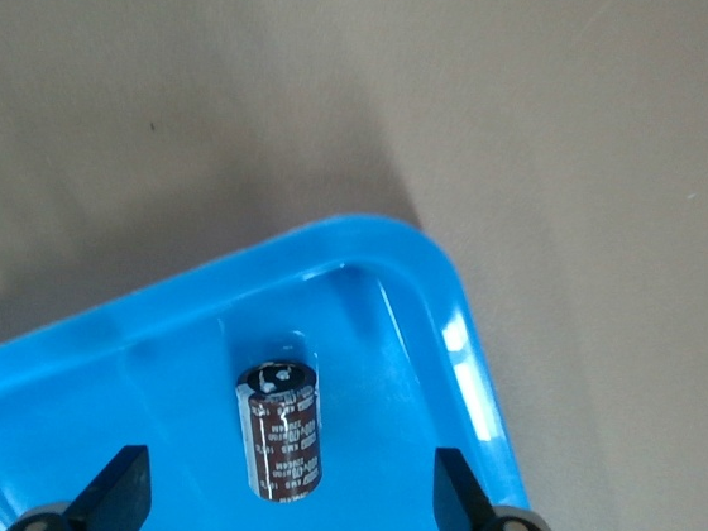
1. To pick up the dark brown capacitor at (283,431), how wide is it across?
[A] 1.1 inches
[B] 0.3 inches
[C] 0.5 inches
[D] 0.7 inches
A
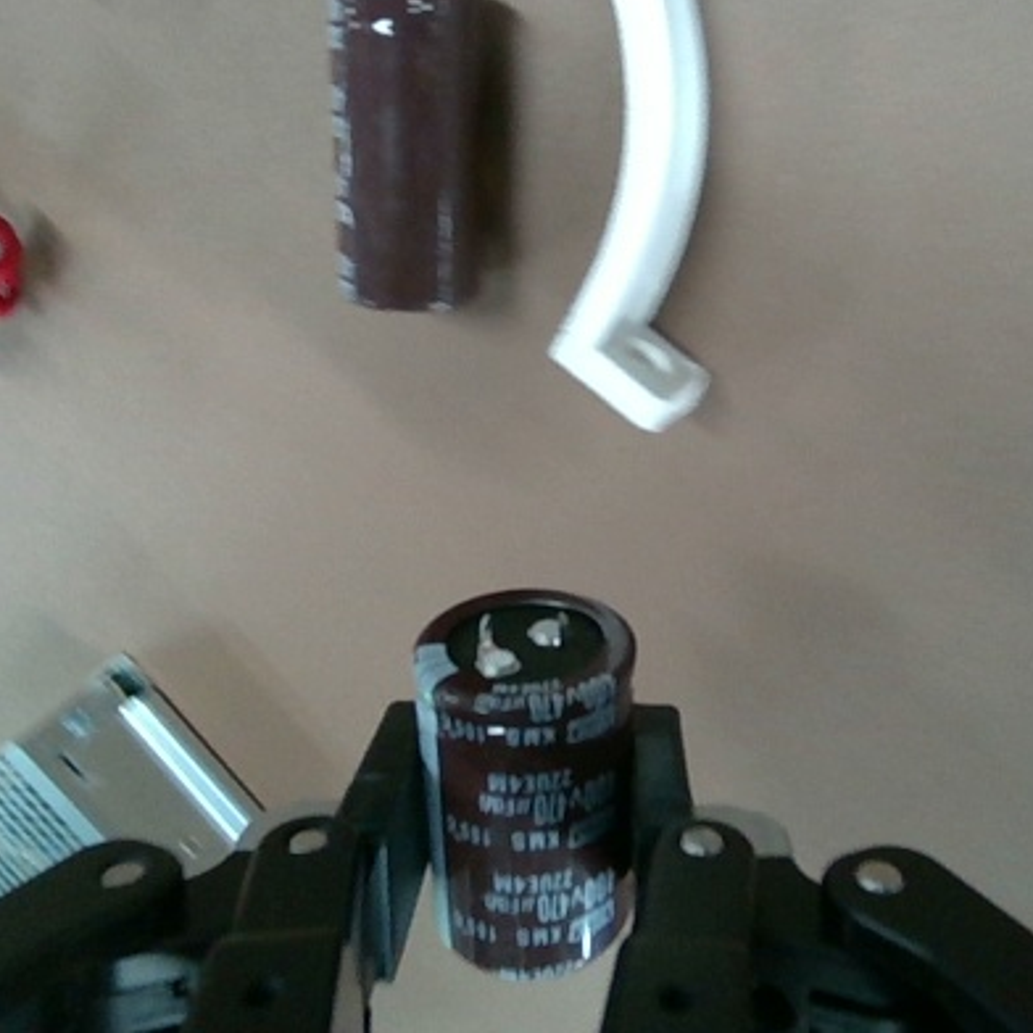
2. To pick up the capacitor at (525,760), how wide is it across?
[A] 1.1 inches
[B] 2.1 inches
A
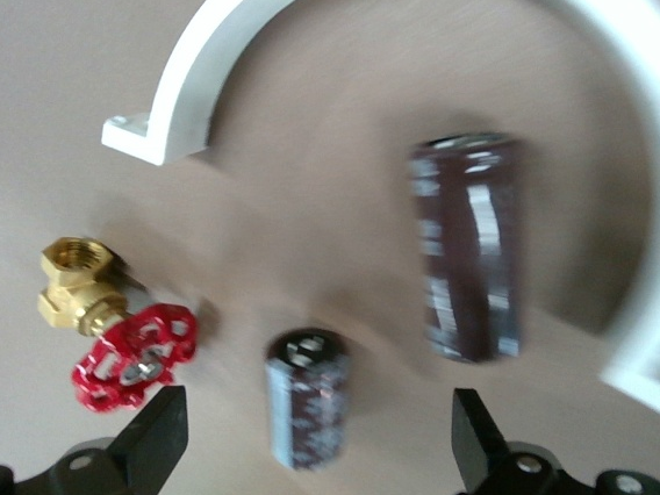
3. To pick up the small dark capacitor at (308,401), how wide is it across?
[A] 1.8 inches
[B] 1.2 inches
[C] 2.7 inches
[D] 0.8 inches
B
